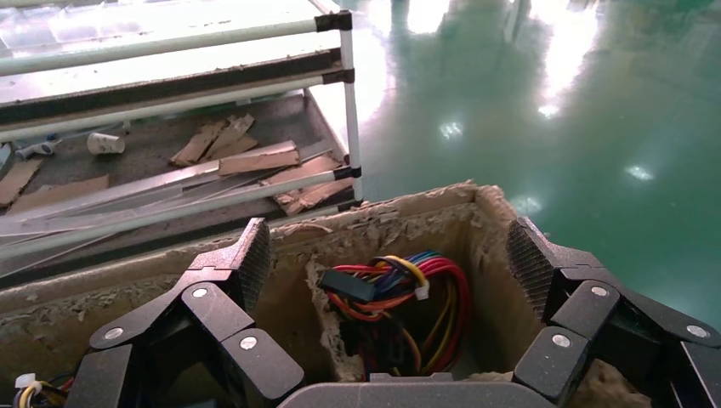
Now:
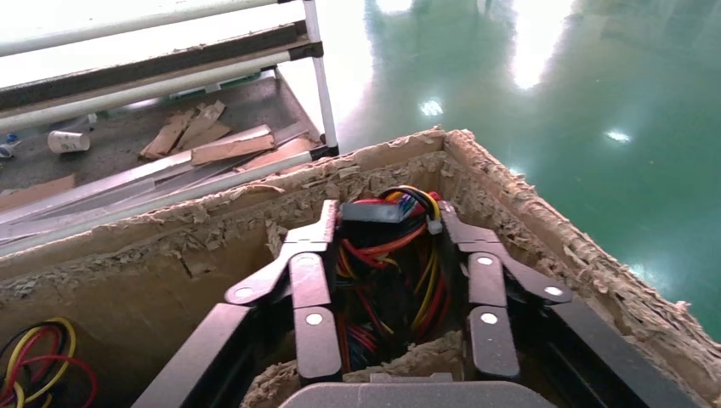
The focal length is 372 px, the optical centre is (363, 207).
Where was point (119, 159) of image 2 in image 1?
[150, 163]
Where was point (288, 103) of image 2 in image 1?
[315, 120]
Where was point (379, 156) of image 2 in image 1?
[417, 205]
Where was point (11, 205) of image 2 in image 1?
[49, 200]
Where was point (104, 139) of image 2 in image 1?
[138, 143]
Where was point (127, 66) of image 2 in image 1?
[172, 82]
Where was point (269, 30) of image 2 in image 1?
[306, 55]
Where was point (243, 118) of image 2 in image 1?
[270, 132]
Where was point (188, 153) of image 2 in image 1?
[216, 163]
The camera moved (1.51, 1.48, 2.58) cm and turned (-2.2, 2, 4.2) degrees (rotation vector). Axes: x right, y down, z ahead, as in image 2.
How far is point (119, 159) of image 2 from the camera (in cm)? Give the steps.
Same point in image 1: (150, 163)
Lens distortion: small
With the camera's turn undone = (150, 163) rotated by (2.2, -2, -4.2) degrees = (128, 164)
Shift in x = 128 - 119 = 9 px, too small to triangulate
Depth by eye ≈ 113.7 cm
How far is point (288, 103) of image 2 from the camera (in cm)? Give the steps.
Same point in image 1: (315, 120)
Lens distortion: small
With the camera's turn undone = (315, 120) rotated by (2.2, -2, -4.2) degrees = (294, 109)
Shift in x = 294 - 288 = 6 px, too small to triangulate
Depth by eye ≈ 131.3 cm
